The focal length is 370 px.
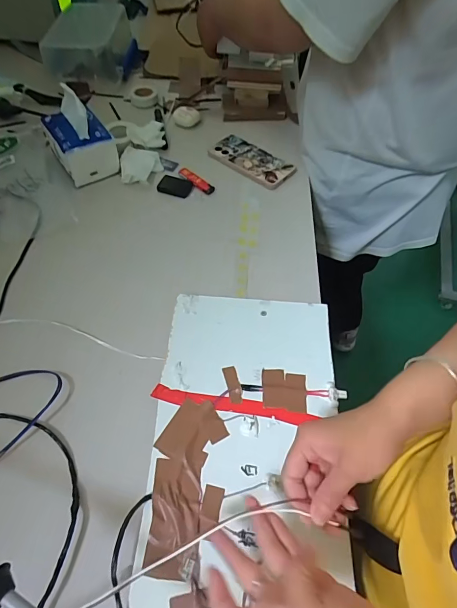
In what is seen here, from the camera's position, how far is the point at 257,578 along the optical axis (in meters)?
0.29

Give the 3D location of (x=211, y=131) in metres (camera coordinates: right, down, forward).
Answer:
(-0.035, -0.356, 0.783)

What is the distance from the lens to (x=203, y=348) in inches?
18.80

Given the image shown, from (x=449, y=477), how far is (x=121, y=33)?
1.10m

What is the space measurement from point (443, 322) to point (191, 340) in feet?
6.77

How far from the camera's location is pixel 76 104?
24.17 inches

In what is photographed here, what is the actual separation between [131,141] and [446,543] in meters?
0.73

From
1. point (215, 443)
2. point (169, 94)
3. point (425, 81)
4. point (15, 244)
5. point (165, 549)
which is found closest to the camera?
point (165, 549)

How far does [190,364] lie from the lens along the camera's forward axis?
46.4 centimetres

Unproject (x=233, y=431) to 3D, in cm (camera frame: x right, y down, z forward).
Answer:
(0.6, 14.5, 41.9)

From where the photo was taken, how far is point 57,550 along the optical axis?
350 millimetres

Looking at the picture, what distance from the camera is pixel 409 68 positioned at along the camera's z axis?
0.52 metres

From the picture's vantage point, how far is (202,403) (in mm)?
432

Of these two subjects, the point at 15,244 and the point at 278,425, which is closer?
the point at 278,425

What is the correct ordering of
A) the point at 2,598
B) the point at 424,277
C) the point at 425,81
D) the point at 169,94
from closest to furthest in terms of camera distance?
the point at 2,598
the point at 425,81
the point at 169,94
the point at 424,277

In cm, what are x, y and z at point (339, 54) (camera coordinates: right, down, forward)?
(13.7, -31.0, 47.8)

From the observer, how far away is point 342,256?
31.26 inches

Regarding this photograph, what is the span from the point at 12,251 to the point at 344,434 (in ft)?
1.81

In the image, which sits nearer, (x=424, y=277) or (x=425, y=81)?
(x=425, y=81)

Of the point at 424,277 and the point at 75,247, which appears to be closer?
the point at 75,247

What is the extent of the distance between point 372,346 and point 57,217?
6.598ft

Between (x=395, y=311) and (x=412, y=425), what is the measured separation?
1.96 meters

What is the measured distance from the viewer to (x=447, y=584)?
0.675 feet
